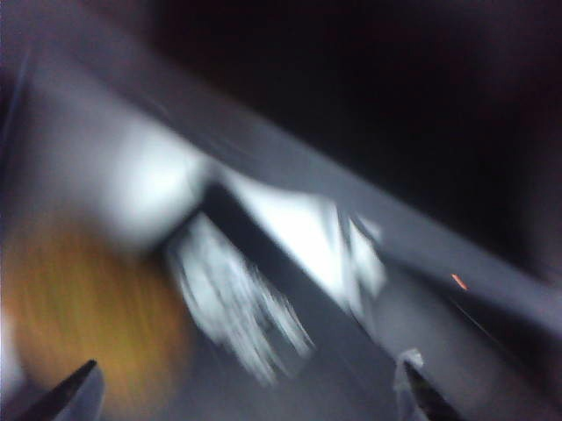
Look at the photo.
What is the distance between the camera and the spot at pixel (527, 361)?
About 26.8 centimeters.

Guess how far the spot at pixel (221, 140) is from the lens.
Roughly 22.6 centimeters.

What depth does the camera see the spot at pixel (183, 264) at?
The spot at pixel (183, 264) sits about 21.1 centimeters away.

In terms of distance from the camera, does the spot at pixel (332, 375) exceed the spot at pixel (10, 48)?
Yes.

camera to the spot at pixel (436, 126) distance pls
24.5 centimeters.

